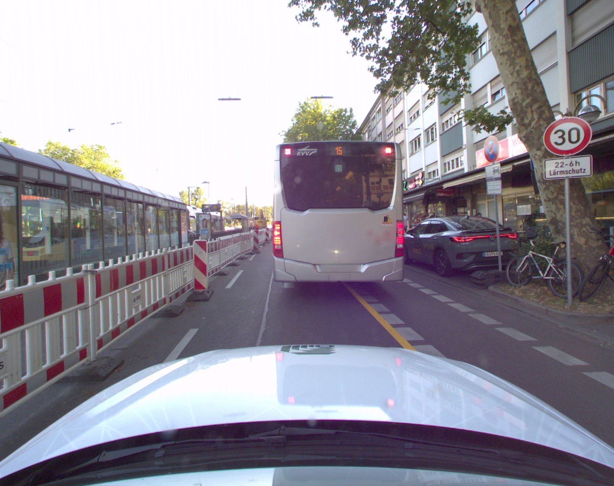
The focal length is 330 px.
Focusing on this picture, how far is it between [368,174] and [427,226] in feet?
15.2

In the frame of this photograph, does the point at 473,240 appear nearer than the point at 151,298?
No

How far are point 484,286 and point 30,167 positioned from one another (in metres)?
9.35

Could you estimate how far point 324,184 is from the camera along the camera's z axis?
616cm

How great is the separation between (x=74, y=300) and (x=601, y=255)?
727cm

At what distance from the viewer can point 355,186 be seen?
612cm

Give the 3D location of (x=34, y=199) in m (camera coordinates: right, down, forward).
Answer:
(-2.23, -0.36, 2.64)

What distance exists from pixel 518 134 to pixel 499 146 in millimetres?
743

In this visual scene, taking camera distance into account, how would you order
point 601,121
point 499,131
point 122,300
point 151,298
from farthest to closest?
point 601,121 → point 499,131 → point 151,298 → point 122,300

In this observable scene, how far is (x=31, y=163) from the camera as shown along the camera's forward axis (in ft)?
19.4

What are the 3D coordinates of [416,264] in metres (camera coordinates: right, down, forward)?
(3.71, 0.71, 11.20)

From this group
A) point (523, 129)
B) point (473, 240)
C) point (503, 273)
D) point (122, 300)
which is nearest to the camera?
point (122, 300)

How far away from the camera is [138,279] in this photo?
4.60m

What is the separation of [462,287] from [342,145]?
4.28m

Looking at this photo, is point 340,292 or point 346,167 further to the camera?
point 340,292

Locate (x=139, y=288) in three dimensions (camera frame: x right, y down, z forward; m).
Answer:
(-2.36, 0.63, 4.66)

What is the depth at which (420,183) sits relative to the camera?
21932mm

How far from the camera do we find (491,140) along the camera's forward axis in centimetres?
719

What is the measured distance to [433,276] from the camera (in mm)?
9091

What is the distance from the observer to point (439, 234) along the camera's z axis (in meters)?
9.01

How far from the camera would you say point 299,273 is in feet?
20.5

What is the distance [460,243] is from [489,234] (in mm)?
717

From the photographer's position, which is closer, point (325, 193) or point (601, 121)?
point (325, 193)
